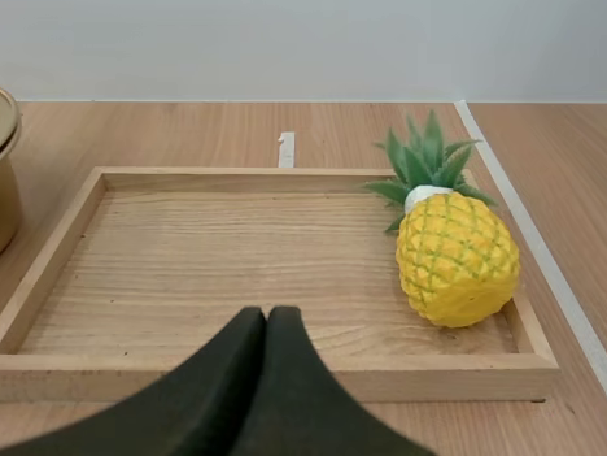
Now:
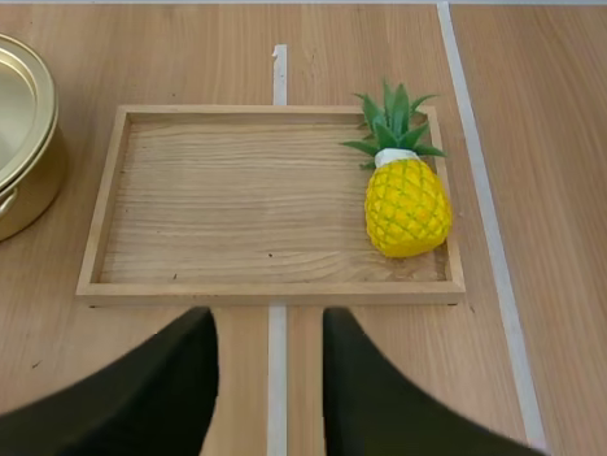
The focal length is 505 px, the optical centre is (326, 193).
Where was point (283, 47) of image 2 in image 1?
[290, 133]
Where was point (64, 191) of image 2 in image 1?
[2, 260]
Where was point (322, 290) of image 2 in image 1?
[340, 366]
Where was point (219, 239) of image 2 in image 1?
[196, 310]
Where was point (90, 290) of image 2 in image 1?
out of view
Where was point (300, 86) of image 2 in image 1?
[309, 164]
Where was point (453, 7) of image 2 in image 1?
[471, 104]
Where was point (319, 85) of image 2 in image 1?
[331, 163]
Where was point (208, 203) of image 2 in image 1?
[186, 269]
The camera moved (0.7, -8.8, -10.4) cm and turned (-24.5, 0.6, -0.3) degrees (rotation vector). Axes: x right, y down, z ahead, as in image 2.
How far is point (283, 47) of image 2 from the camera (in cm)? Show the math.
Match in image 1: (290, 133)
Lens distortion: small
Without the rotation = (290, 133) rotated by (24.5, -0.6, 0.3) degrees = (279, -114)
Shift in y = -114 - 47 = -161 px
Pixels from centre = -114 - 193 = -307 px
Depth = (focal length × move down - pixels from centre × move ahead) / shift = (505 × (-8.8) - (-307) × (-10.4)) / (-161) = (-4444 - 3192.8) / (-161) = -7636.8 / (-161) = 47.4 cm
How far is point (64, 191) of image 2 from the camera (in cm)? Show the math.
Match in image 1: (2, 260)
Lens distortion: small
Without the rotation = (2, 260) rotated by (24.5, -0.6, 0.3) degrees = (-18, 37)
Shift in y = 37 - 191 = -154 px
Pixels from centre = 37 - 193 = -156 px
Depth = (focal length × move down - pixels from centre × move ahead) / shift = (505 × (-8.8) - (-156) × (-10.4)) / (-154) = (-4444 - 1622.4) / (-154) = -6066.4 / (-154) = 39.4 cm
